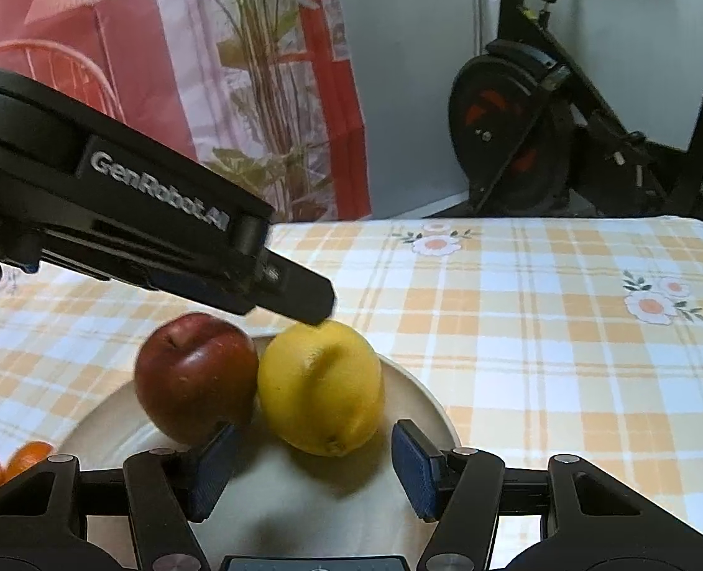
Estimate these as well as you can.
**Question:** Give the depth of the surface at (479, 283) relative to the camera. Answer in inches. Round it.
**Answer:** 12

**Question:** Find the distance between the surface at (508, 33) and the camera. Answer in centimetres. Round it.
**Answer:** 102

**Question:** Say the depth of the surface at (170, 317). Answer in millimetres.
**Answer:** 327

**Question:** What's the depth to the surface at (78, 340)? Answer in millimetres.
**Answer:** 316

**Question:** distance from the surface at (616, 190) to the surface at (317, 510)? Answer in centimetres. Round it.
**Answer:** 103

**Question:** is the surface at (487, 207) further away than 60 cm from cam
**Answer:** Yep.

